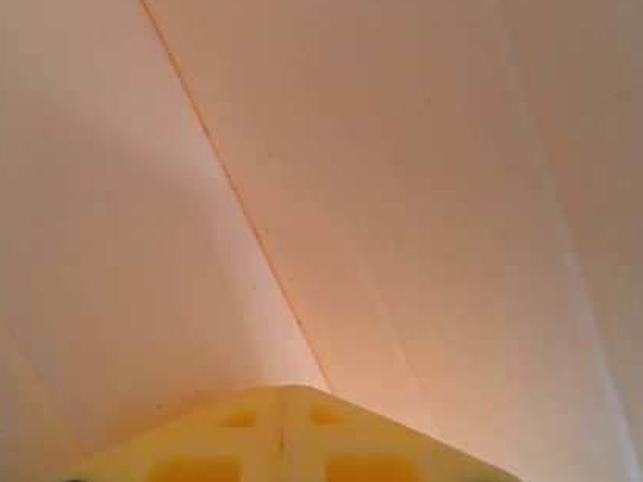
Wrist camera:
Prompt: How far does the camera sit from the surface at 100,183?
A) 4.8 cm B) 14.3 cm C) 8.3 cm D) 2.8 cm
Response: C)

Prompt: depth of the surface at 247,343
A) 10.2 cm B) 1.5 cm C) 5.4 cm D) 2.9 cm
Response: A)

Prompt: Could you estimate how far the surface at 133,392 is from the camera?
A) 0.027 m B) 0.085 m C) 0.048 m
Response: B)

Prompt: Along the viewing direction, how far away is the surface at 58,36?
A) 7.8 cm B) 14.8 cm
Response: A)

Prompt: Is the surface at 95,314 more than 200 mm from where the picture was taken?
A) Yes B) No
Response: B)

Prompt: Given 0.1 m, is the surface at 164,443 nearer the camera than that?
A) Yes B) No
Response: A)

